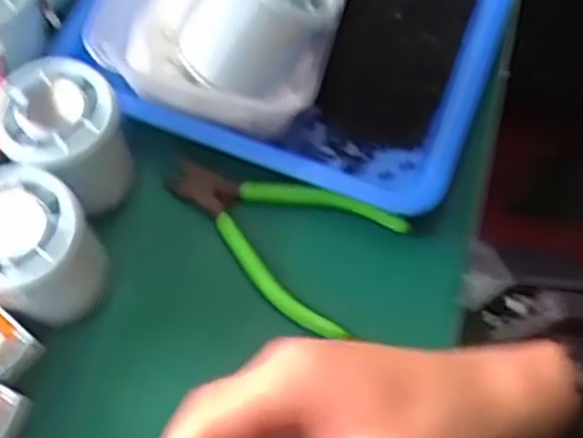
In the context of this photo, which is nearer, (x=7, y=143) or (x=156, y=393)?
(x=7, y=143)

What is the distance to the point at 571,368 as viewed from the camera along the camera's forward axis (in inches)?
12.43

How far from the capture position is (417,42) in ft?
1.400

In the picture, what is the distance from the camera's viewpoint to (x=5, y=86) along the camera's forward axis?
1.143 feet

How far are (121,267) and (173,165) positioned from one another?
0.060m

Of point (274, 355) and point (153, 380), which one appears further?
point (153, 380)

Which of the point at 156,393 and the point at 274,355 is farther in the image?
the point at 156,393

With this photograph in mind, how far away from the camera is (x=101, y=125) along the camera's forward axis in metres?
0.343

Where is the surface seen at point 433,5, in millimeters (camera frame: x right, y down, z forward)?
(81, -123, 438)

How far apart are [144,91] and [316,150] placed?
0.316ft

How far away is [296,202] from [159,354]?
0.348ft

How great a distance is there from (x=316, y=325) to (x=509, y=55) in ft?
0.634

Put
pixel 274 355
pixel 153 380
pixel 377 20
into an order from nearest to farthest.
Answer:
pixel 274 355 < pixel 153 380 < pixel 377 20

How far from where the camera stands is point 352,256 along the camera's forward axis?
40.4 cm

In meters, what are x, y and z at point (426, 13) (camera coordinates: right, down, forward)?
(0.077, -0.117, 0.434)

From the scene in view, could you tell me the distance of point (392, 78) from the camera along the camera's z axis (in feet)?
1.370

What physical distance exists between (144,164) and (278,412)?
165mm

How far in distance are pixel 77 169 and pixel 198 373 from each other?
12.4 cm

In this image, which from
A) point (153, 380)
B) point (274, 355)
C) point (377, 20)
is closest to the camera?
point (274, 355)

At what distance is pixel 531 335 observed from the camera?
339 mm

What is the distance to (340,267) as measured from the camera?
1.342ft

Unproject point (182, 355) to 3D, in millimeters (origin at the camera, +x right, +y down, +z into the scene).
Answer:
(-57, 71, 385)

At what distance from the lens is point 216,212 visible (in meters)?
0.382
